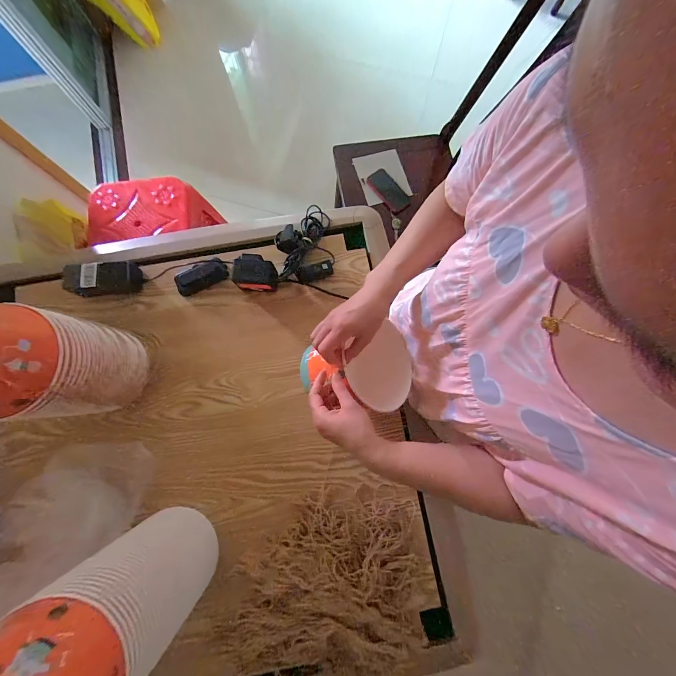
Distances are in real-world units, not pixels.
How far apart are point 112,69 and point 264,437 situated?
204.0cm

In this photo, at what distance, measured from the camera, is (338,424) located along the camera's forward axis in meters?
0.394

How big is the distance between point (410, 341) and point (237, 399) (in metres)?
0.358

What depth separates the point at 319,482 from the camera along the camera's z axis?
587 mm

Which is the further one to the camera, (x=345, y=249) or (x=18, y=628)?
(x=345, y=249)

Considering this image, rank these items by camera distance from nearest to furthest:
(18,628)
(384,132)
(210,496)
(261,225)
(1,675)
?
1. (1,675)
2. (18,628)
3. (210,496)
4. (261,225)
5. (384,132)

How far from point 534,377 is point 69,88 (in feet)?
7.247

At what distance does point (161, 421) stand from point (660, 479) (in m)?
0.693

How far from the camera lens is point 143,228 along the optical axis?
86.6 centimetres

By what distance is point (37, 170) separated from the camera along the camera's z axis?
0.980 meters

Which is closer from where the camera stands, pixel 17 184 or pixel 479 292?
pixel 479 292

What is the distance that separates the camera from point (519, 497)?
338mm

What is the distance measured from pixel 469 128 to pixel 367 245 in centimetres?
71.4

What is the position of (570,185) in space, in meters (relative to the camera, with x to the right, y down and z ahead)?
(0.168, -0.111, 0.222)

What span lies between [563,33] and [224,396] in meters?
1.086

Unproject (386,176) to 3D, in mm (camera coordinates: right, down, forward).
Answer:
(170, -564, 1065)

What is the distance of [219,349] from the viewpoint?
2.077 feet

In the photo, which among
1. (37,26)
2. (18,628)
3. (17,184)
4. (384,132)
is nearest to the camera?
(18,628)

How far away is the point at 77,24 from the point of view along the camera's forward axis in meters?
1.356

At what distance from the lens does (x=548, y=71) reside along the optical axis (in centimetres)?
22.4

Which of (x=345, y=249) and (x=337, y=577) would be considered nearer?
(x=337, y=577)

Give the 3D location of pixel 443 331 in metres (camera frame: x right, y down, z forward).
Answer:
(0.129, -0.008, 0.373)

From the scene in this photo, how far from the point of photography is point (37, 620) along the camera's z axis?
29.8 cm
